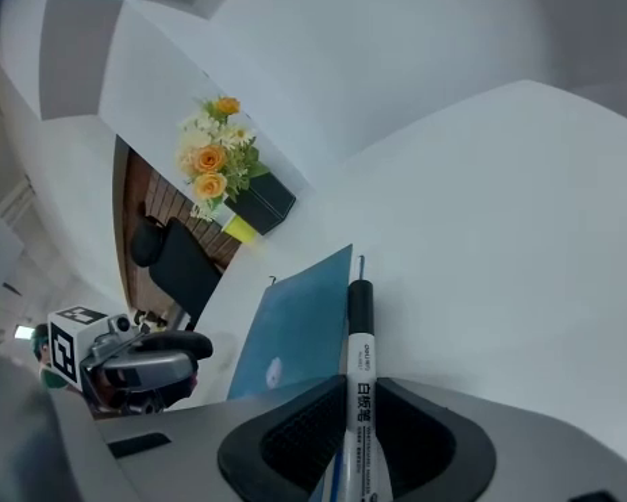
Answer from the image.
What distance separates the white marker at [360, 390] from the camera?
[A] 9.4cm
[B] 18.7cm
A
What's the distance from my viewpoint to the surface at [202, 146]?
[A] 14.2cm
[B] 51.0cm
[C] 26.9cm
C
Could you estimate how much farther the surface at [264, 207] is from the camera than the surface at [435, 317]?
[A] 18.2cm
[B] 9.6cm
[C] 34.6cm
C
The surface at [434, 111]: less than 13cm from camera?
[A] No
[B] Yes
A
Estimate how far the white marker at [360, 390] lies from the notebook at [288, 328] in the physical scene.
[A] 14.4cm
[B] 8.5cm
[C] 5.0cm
B
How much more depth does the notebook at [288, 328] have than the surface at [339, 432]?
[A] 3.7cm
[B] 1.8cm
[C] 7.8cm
C
